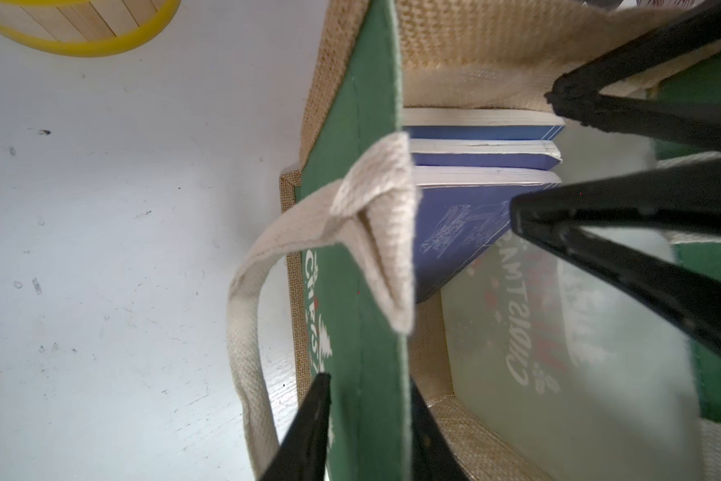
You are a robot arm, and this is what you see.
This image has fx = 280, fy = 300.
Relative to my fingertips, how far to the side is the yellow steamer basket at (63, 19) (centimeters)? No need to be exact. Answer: left: 20
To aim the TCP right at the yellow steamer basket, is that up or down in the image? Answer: up
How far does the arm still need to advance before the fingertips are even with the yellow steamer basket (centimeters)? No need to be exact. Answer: 16
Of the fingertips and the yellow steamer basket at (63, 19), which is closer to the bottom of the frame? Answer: the fingertips
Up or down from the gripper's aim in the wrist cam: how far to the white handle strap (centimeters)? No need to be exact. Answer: up: 6
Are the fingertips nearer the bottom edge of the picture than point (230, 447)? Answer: no
